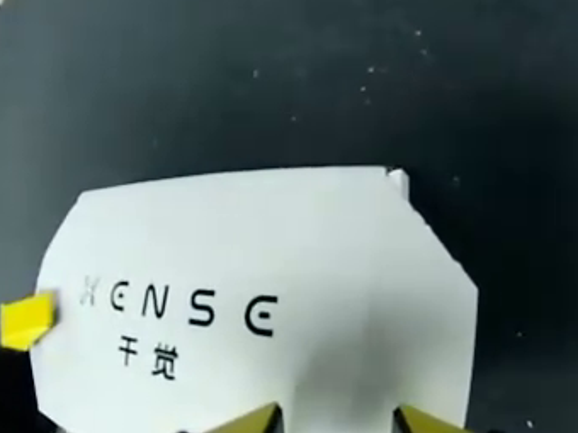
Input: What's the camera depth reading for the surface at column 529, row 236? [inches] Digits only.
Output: 5.4
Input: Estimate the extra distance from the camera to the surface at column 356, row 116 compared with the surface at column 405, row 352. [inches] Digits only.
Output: 2.6
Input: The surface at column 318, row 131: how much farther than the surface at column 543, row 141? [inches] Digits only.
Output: 1.9
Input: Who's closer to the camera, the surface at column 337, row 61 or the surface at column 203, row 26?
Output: surface at column 337, row 61
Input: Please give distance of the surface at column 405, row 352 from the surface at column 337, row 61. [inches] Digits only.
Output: 5.7
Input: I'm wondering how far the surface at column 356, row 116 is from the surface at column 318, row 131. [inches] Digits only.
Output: 0.8
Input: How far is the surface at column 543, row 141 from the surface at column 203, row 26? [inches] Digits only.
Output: 8.3
